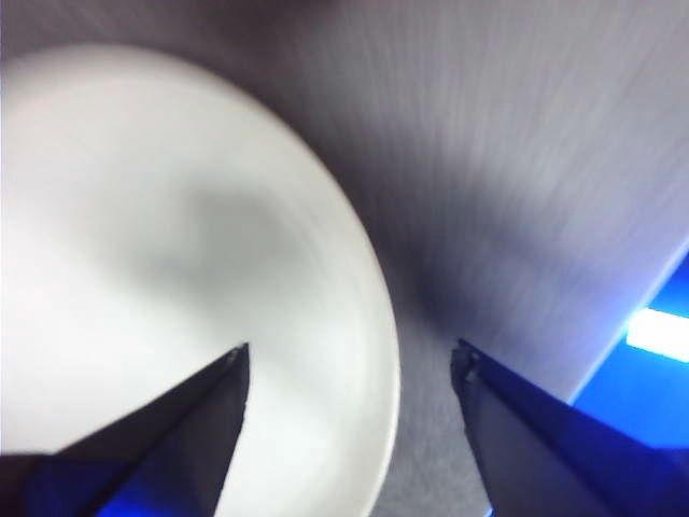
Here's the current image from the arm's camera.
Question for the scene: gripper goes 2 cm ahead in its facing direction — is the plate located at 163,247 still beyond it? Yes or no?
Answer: Yes.
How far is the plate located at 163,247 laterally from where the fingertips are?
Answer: 0.065 m left.
